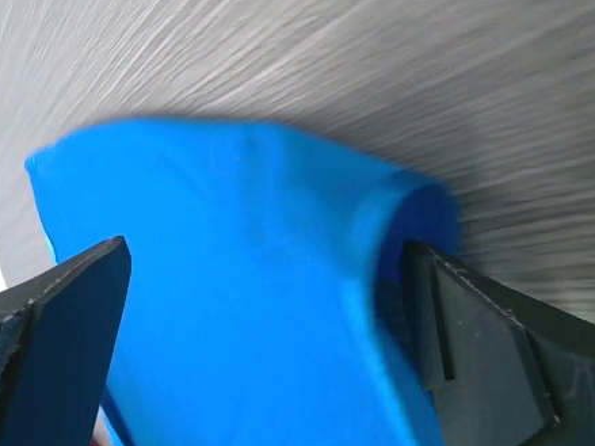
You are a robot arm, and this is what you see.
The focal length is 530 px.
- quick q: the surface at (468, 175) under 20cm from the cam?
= yes
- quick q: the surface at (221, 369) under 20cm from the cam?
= no
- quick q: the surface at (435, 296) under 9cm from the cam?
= no
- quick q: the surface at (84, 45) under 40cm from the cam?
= yes
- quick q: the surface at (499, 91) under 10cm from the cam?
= no
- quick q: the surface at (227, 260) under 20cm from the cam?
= no
